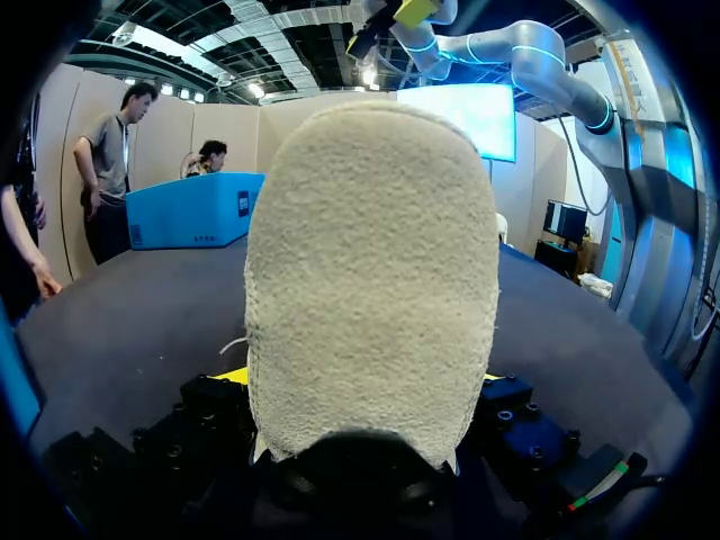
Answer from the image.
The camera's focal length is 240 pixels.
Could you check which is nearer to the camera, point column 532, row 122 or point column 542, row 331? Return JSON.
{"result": "point column 542, row 331"}
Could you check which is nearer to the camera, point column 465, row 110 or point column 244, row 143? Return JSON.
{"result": "point column 465, row 110"}
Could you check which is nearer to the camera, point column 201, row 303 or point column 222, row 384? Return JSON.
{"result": "point column 222, row 384"}
